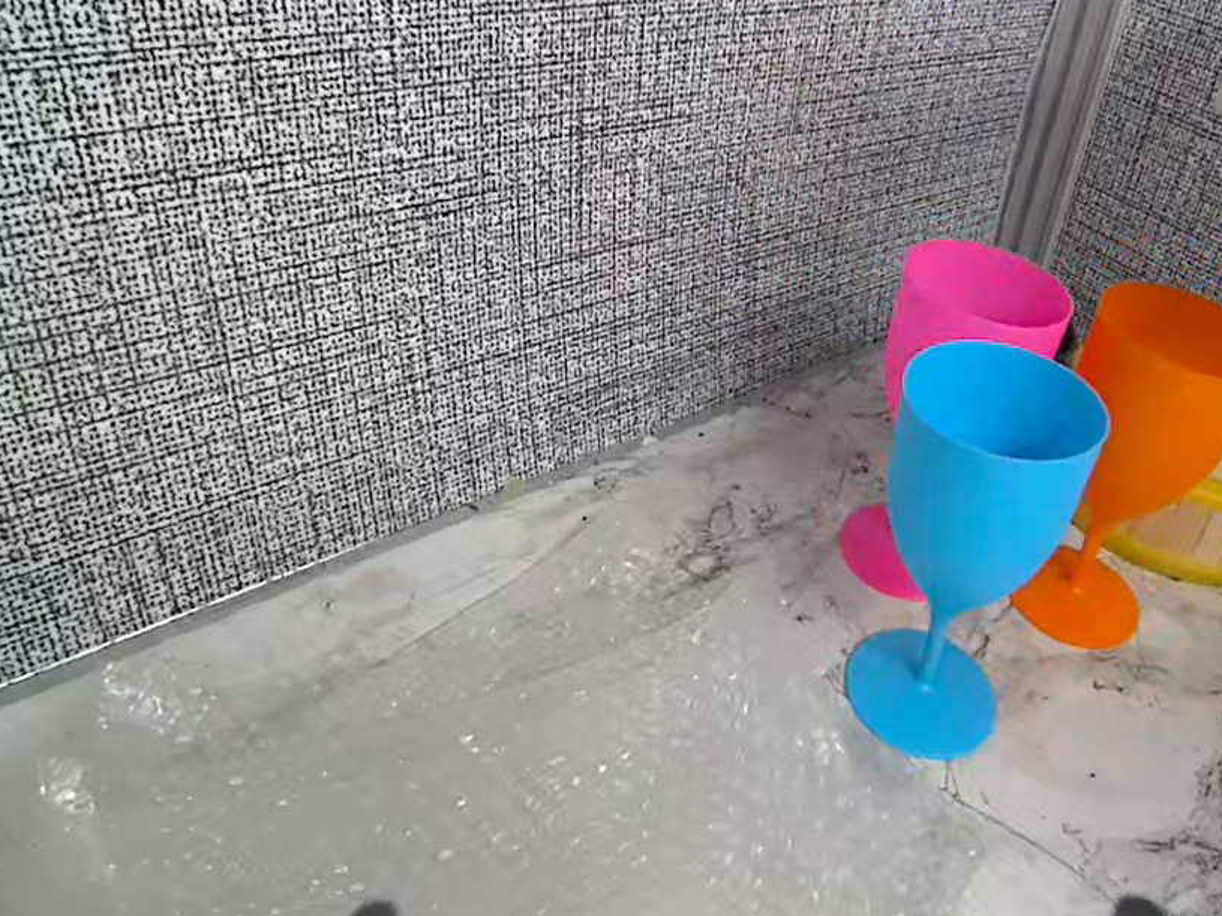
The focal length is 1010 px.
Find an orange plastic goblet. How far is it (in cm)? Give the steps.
Pixel: (1165, 369)
Edge pixels: (1064, 643), (1202, 298)
Apparent size = √((1202 - 1064)² + (643 - 298)²) = 372 px
Actual size ≈ 18.1 cm
Distance = focal length · actual size / apparent size = 1010 · 18.1 / 372 = 49.1 cm
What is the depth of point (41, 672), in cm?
43.6
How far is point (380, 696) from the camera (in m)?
0.445
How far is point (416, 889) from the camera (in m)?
0.379
